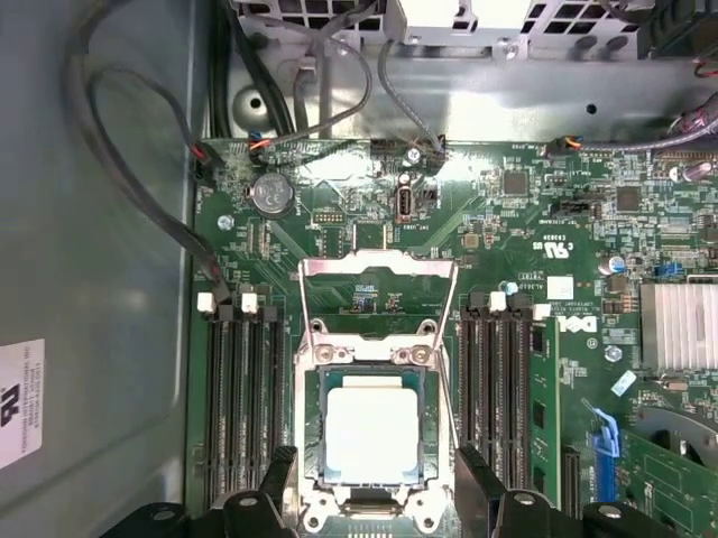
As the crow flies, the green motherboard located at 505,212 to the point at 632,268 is 71 mm.
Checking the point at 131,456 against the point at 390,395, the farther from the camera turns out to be the point at 390,395.
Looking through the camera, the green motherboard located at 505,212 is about 225 mm away.
